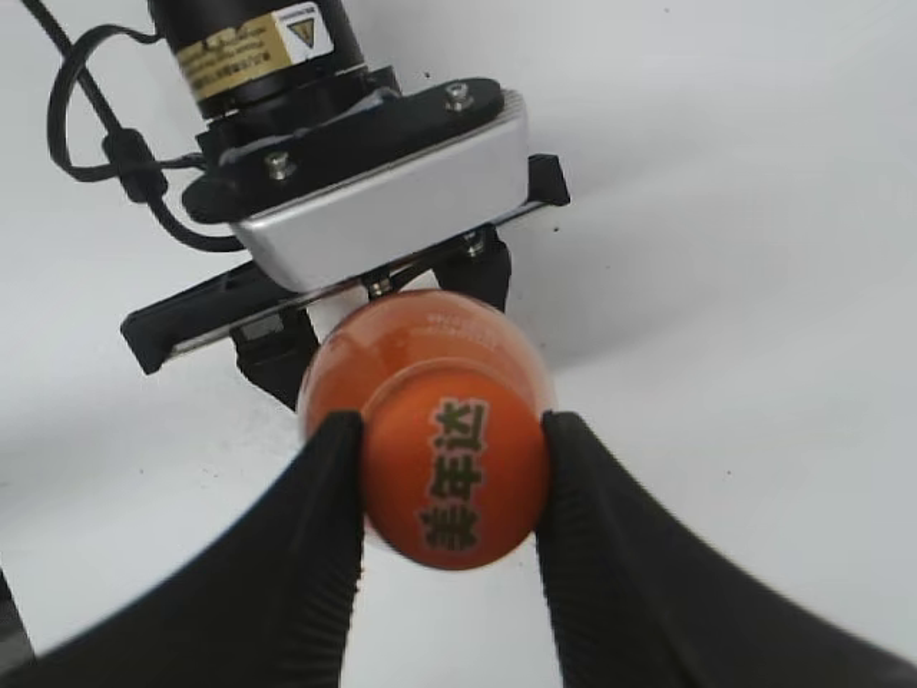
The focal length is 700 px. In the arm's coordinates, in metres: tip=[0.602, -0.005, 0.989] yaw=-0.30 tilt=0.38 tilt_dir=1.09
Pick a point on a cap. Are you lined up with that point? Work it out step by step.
Cap: pixel (456, 483)
Going straight down, the gripper lands at: (455, 465)
Gap right in the picture ~ -0.002 m
Gap up in the picture ~ 0.003 m
Picture right, in the arm's axes = (cos(yaw), sin(yaw)) = (cos(-0.30), sin(-0.30)) = (0.955, -0.296)
Picture up, in the arm's axes = (-sin(yaw), cos(yaw)) = (0.296, 0.955)
Move = gap right * picture right + gap up * picture up = -0.002 * (0.955, -0.296) + 0.003 * (0.296, 0.955) = (-0.001, 0.003) m
Target = tip + move = (0.602, -0.005) + (-0.001, 0.003) = (0.601, -0.002) m
Length of the move = sqrt((-0.001)**2 + 0.003**2) = 0.003 m
Lined up (within 0.02 m)? 0.003 < 0.02, so yes
